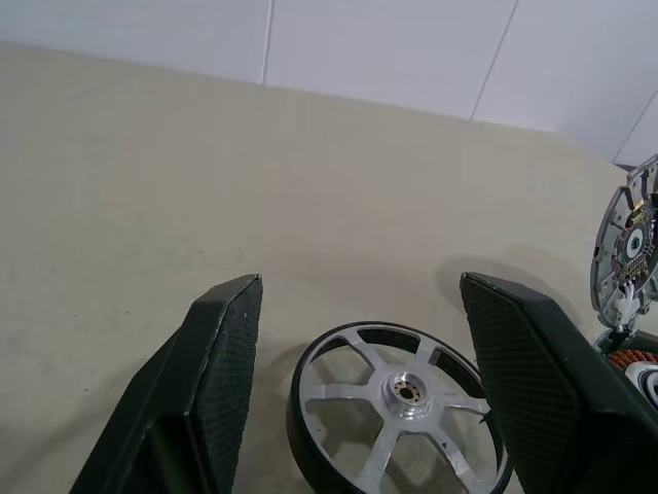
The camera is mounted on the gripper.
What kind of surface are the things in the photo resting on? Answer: They are on a plain beige tabletop or similar flat surface.
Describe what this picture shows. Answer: Two dark gripper fingers are poised over a beige surface near a silver spoked wheel-like part with a black rim, with part of another mechanical assembly at the right edge.
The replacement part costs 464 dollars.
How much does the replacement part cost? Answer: 464 dollars
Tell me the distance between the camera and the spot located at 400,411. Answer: 0.146m
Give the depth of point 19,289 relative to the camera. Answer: 0.192m
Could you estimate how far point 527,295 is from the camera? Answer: 0.080m
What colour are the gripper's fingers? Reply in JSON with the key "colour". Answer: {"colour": "black"}
